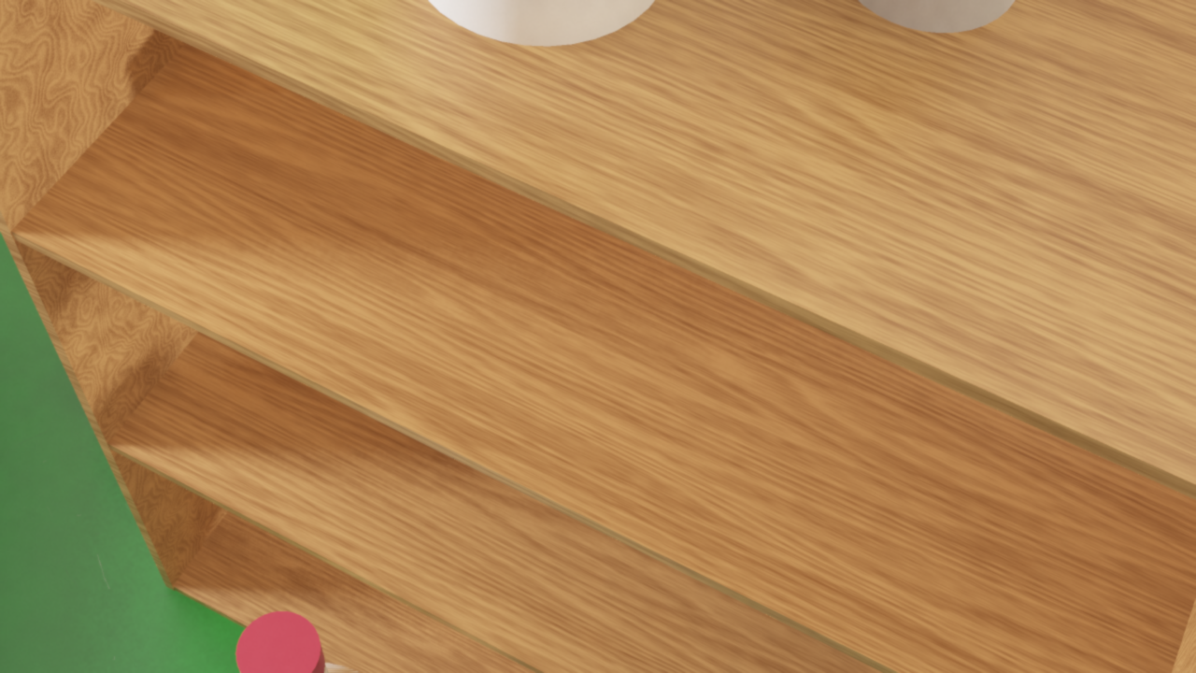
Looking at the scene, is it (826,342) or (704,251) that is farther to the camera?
(826,342)

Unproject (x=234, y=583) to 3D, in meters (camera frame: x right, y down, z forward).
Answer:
(-0.209, 0.142, 0.874)

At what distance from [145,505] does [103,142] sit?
250mm

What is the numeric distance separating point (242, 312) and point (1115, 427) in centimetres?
33.0

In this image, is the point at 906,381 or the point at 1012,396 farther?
the point at 906,381

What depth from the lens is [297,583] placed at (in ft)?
2.873

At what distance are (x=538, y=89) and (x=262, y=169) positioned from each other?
22.8 centimetres

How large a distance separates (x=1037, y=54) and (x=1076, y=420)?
118 millimetres

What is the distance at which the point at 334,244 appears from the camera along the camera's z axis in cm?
58.8

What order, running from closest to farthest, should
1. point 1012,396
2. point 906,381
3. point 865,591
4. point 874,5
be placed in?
point 1012,396, point 874,5, point 865,591, point 906,381

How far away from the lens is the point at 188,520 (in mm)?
851

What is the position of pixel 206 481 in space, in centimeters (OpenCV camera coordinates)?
(-18.5, 6.9, 71.9)

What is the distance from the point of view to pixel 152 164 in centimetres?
60.4

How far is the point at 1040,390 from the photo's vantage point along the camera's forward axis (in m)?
0.368

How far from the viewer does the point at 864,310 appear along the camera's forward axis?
37.7 centimetres

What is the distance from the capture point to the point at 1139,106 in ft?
1.374

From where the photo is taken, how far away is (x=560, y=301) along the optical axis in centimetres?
57.9

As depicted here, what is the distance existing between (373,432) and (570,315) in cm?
19.7

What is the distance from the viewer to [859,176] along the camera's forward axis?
1.313 feet

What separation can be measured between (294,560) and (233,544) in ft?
0.124

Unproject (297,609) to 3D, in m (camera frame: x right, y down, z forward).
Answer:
(-0.171, 0.156, 0.867)

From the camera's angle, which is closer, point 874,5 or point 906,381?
point 874,5

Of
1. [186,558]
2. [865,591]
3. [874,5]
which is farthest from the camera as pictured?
[186,558]
